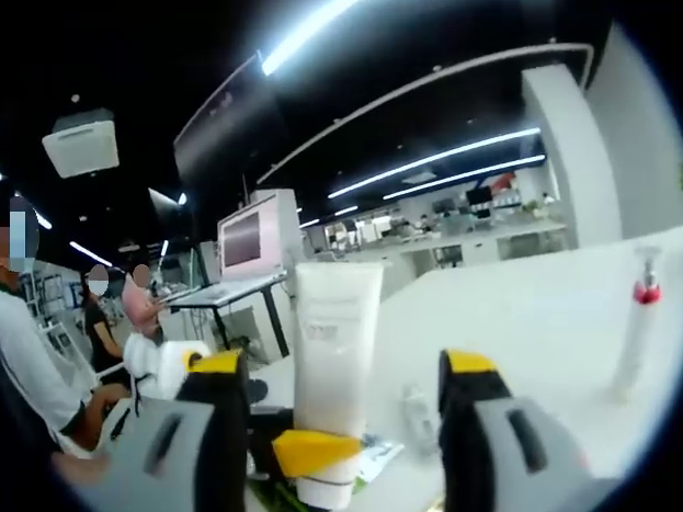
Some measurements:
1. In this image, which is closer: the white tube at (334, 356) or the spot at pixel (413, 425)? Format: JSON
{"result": "white tube at (334, 356)"}
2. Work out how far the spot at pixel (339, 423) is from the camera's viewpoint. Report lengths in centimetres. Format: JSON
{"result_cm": 10.6}
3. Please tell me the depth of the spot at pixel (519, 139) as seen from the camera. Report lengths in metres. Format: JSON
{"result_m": 2.986}
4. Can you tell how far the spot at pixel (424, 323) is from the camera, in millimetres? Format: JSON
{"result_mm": 511}
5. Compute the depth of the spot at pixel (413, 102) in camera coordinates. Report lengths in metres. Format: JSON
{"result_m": 2.423}
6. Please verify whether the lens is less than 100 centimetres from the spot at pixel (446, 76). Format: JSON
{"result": false}
